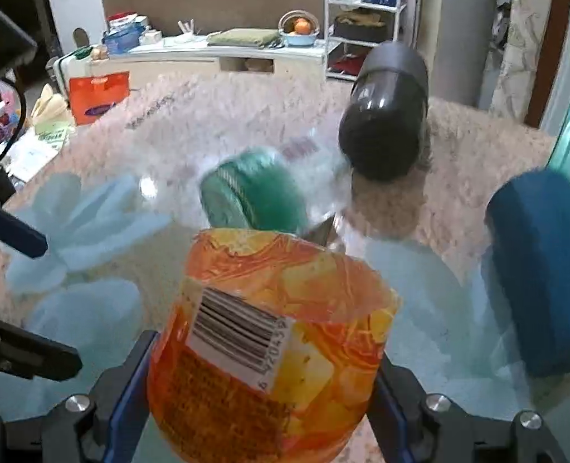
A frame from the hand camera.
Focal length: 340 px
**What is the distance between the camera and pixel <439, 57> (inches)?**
48.5

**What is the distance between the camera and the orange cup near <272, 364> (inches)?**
2.7

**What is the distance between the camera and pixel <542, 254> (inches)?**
6.1

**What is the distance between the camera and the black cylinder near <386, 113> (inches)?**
9.4

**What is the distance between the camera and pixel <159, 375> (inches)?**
3.2

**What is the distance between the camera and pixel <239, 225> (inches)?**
7.3

